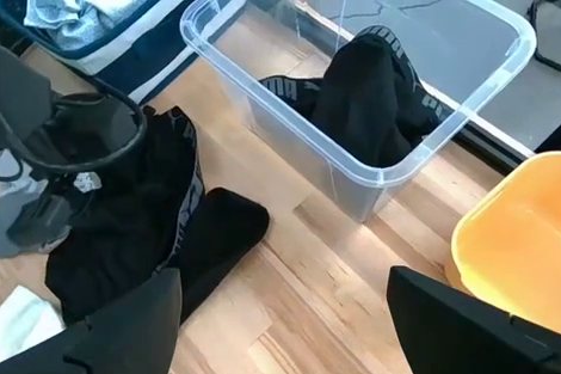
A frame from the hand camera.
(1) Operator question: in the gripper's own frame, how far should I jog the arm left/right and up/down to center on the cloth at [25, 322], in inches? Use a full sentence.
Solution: To line the gripper up with the cloth at [25, 322] in its own frame, it should move 10.3 in to the left and 7.9 in down.
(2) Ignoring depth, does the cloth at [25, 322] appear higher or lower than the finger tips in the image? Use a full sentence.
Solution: In the image, the cloth at [25, 322] appears lower than the finger tips.
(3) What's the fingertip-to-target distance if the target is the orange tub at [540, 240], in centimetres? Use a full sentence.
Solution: The separation between the fingertips and the orange tub at [540, 240] measures 37.6 cm.
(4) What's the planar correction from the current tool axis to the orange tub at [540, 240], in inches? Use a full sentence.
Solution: The alignment correction needed for the orange tub at [540, 240] in the tool frame is 10.5 in to the right and 3.9 in down.
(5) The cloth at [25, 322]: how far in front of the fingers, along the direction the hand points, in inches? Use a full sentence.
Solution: In the pointing direction, the distance still to close between the jaws and the cloth at [25, 322] is 10.1 in.
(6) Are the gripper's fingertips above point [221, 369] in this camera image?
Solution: Yes.
